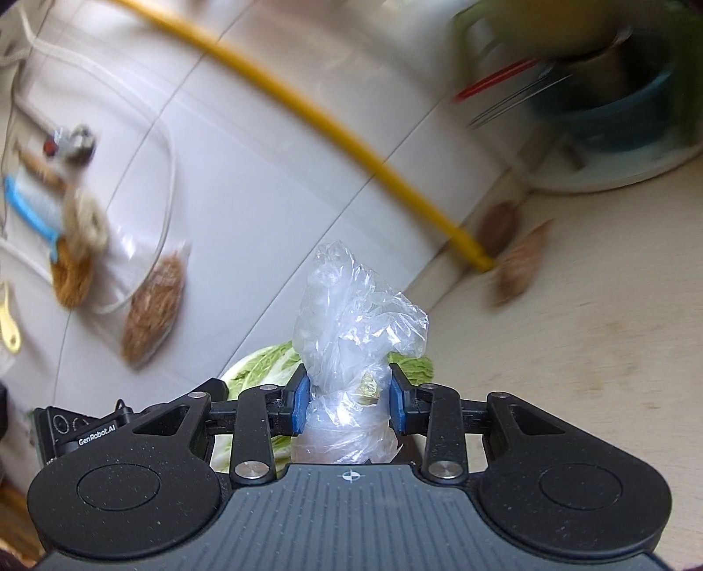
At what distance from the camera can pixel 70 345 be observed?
1.174 ft

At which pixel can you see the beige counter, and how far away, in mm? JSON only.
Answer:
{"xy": [571, 352], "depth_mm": 230}

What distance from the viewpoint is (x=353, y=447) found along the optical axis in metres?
0.112

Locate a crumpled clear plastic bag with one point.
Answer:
(352, 316)

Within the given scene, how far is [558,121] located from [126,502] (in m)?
0.391

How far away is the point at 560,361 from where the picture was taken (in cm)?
23.4

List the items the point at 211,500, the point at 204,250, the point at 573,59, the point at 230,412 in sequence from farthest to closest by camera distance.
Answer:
the point at 204,250 > the point at 573,59 > the point at 230,412 > the point at 211,500

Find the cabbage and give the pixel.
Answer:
(264,365)

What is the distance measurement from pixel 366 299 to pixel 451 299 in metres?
0.301

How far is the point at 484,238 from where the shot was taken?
36.4 centimetres

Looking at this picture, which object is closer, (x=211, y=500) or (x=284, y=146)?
(x=211, y=500)

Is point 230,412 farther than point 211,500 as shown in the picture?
Yes

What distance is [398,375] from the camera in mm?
114

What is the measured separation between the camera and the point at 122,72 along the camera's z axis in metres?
0.234

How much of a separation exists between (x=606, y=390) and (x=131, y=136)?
50.0cm

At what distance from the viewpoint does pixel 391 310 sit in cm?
12.6

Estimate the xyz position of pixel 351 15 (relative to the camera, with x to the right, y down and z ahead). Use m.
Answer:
(0.000, -0.293, 0.252)

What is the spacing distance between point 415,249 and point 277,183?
178 millimetres

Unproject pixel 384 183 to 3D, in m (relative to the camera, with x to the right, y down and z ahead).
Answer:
(0.036, -0.124, 0.348)

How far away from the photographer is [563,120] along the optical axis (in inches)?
9.68
